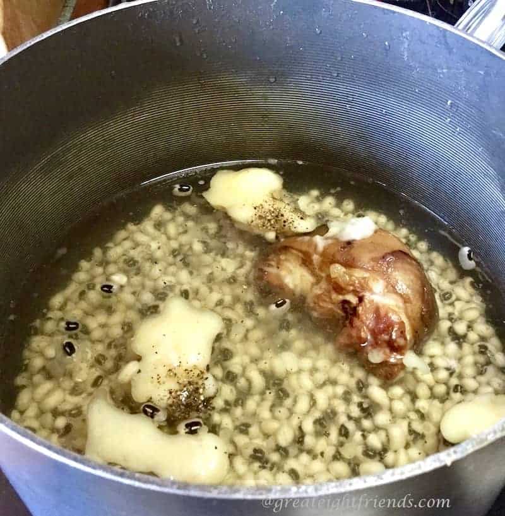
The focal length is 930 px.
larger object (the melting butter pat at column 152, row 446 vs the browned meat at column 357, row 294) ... browned meat
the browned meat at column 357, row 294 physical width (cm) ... 6
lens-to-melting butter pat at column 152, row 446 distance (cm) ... 39
